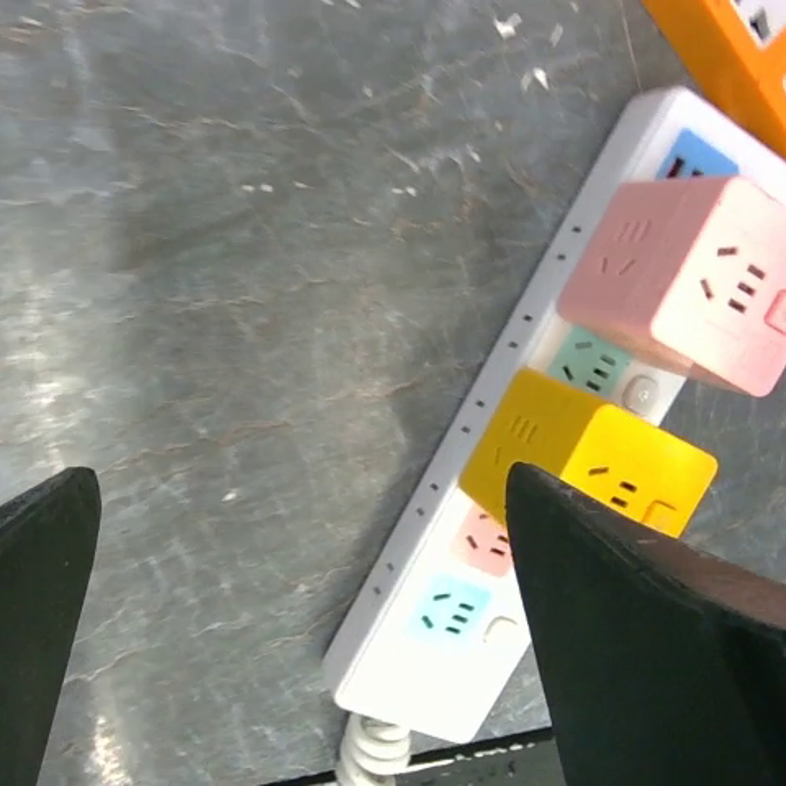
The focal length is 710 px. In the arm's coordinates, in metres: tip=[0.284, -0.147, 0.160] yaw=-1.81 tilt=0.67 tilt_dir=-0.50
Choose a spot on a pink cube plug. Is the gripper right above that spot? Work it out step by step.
Pink cube plug: at (704, 274)
Spot straight below the gripper: (229, 354)
Error right in the picture ≈ 0.150 m
Error up in the picture ≈ 0.036 m
Picture right, in the arm's axes = (cos(yaw), sin(yaw)) = (cos(-1.81), sin(-1.81)) = (-0.237, -0.972)
Picture up, in the arm's axes = (-sin(yaw), cos(yaw)) = (0.972, -0.237)
Move = error right * picture right + error up * picture up = 0.150 * (-0.237, -0.972) + 0.036 * (0.972, -0.237) = (-0.001, -0.154) m
Goal = tip + move = (0.284, -0.147) + (-0.001, -0.154) = (0.283, -0.301) m
Distance to move = sqrt((-0.001)^2 + (-0.154)^2) = 0.154 m
Lined up (within 0.02 m)? 0.154 >= 0.02, so no
